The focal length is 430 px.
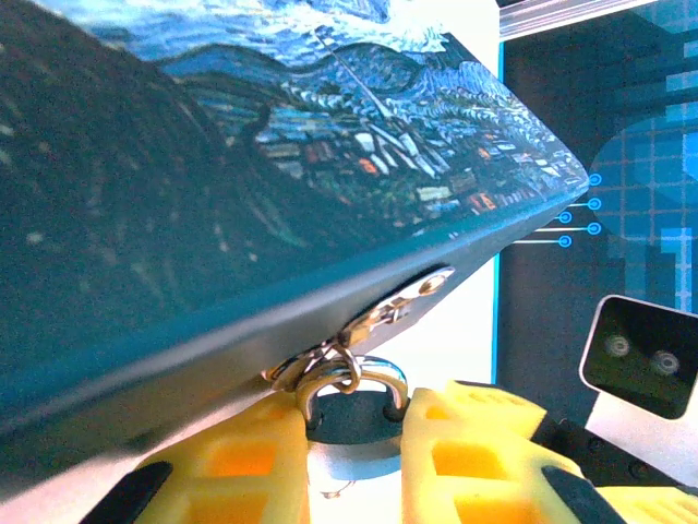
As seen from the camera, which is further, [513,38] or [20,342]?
[513,38]

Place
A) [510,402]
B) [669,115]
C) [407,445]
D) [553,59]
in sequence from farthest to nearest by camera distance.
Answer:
1. [553,59]
2. [669,115]
3. [510,402]
4. [407,445]

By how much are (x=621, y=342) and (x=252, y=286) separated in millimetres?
183

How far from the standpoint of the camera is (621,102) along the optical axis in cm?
61.6

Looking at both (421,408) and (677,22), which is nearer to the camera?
(421,408)

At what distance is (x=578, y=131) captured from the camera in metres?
0.644

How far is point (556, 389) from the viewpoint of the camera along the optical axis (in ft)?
2.085

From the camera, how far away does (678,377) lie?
0.521 feet

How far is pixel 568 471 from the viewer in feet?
0.198

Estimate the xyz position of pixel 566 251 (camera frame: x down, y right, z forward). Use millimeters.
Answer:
(-15, 331, 642)

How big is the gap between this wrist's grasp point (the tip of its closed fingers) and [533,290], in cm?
63.9

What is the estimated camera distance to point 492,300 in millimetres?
631

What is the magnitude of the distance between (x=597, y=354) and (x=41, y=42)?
0.207 m

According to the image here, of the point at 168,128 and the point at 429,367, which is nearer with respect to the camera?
the point at 168,128

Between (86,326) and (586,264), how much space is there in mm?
700

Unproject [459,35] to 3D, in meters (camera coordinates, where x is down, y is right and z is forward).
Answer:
(-0.268, 0.132, 0.500)

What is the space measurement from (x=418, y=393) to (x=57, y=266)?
0.220 feet

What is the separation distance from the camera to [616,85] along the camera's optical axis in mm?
619

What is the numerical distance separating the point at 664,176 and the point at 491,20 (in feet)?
1.085

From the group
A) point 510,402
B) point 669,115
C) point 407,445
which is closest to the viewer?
point 407,445

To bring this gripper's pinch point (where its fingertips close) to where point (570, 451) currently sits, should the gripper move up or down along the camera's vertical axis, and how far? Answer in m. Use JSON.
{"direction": "down", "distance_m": 0.044}

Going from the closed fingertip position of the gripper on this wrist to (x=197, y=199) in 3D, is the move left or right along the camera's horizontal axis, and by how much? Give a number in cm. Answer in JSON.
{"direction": "left", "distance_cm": 1.8}

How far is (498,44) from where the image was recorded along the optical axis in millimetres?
692

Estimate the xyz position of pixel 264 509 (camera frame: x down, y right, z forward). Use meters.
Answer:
(0.033, -0.011, 0.056)

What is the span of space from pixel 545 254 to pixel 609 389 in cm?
52.3

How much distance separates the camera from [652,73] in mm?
596

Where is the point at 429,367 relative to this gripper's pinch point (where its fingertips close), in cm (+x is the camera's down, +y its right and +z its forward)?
(7.3, 8.0, 33.6)
